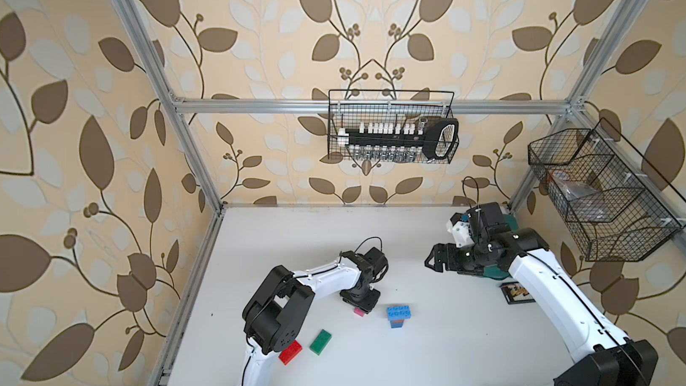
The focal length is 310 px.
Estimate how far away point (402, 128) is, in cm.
83.7
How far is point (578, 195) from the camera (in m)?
0.723
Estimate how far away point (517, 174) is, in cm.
114.7
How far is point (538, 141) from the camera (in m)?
0.851
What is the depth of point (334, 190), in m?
1.216
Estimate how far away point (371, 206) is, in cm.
126.2
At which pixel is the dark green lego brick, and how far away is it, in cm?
(321, 338), 87.8 cm
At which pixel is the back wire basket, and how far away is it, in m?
(347, 109), 0.926 m
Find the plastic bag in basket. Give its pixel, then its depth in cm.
(584, 202), 71.0 cm
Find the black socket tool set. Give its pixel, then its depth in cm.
(429, 138), 84.8 cm
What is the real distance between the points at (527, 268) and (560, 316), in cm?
8.6
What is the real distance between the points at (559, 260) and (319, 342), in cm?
81.2
